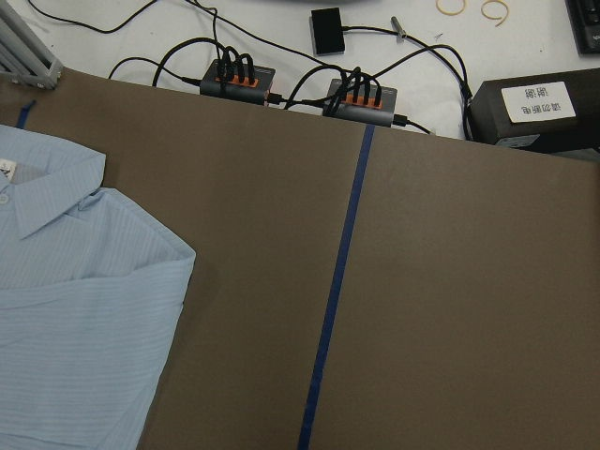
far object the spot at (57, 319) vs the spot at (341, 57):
spot at (341, 57)
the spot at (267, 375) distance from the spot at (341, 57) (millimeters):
461
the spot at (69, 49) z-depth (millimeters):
663
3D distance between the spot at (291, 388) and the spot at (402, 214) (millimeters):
209
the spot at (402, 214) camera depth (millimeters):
460
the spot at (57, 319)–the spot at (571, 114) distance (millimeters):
626
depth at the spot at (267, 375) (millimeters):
418
